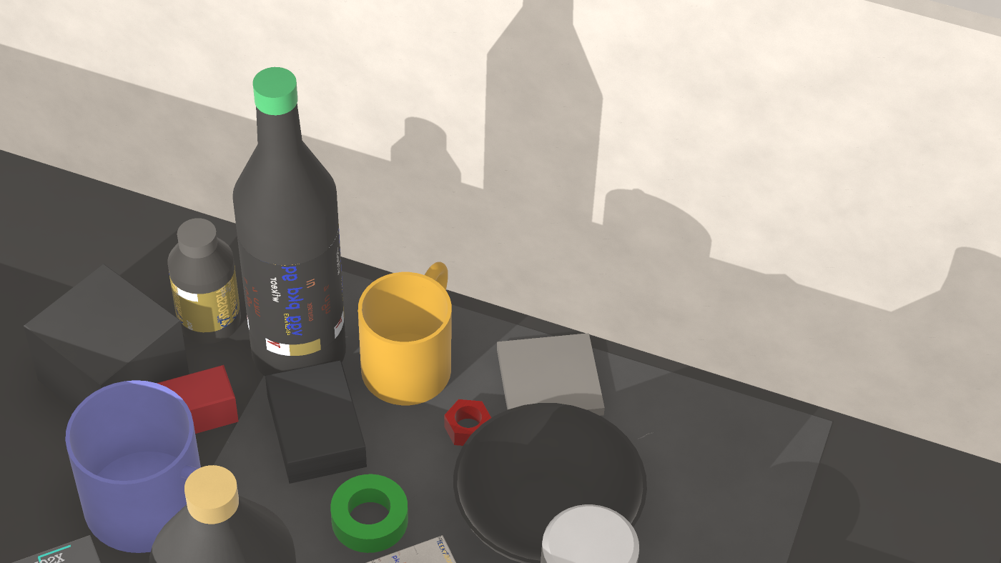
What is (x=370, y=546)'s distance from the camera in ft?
4.790

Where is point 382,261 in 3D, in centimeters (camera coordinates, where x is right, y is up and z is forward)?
(-12.4, 2.1, 207.1)

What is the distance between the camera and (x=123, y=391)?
1452 millimetres

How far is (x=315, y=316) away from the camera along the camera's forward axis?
4.927 feet

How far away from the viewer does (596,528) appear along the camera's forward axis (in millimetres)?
1342

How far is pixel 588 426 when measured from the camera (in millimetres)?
1514

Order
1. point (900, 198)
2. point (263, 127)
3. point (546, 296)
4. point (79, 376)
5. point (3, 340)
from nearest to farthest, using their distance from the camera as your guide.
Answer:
point (263, 127), point (79, 376), point (3, 340), point (900, 198), point (546, 296)

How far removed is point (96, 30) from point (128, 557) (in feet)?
2.260

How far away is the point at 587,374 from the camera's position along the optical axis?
1565mm

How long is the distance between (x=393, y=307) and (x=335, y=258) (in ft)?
0.333

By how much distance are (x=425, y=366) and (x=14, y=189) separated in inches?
16.60

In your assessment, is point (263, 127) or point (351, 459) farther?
point (351, 459)

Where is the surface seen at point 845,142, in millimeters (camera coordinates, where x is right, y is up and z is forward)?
(298, 120, 1701)

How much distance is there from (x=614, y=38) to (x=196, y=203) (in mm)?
602

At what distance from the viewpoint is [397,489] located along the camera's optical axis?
1481 mm

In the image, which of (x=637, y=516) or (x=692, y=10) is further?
(x=692, y=10)

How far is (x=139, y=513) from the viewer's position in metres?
1.421

